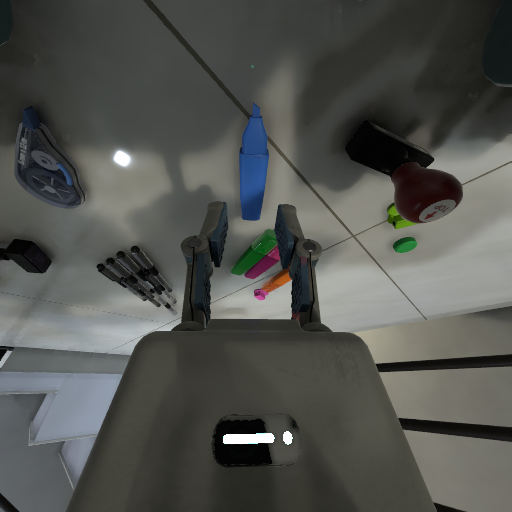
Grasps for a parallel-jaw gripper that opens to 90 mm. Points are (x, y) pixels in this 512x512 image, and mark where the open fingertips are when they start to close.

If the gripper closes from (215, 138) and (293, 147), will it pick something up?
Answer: Yes

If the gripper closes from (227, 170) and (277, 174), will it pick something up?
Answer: Yes

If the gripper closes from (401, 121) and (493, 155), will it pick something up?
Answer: No

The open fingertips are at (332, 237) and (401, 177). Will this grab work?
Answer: No

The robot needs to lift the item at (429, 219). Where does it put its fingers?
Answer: [[384, 209], [452, 141]]

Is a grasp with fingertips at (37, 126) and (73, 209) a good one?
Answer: No

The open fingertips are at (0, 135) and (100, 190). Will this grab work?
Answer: Yes

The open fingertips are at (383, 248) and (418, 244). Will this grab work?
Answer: Yes

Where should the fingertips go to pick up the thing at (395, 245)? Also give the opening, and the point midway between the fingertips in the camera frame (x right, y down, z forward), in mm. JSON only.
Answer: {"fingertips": [[385, 250], [424, 234]], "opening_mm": 48, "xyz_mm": [212, -19, 264]}

